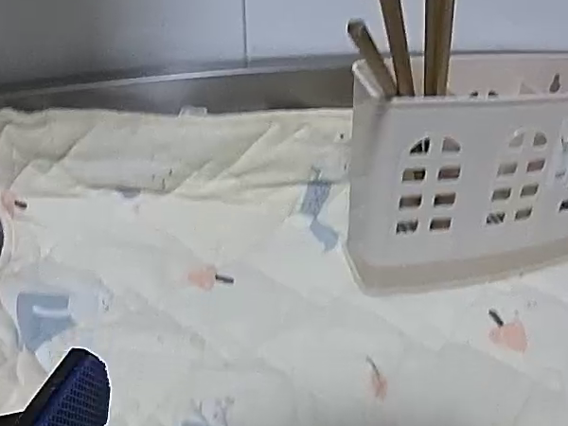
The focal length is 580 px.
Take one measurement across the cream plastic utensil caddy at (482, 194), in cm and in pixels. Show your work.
True size ≈ 15.7 cm
Endpoints: (478, 55), (486, 279)
Size in the image = √((486 - 478)² + (279 - 55)²) = 224 px
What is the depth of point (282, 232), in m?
0.442
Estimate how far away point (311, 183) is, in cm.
46.4
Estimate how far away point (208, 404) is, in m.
0.305
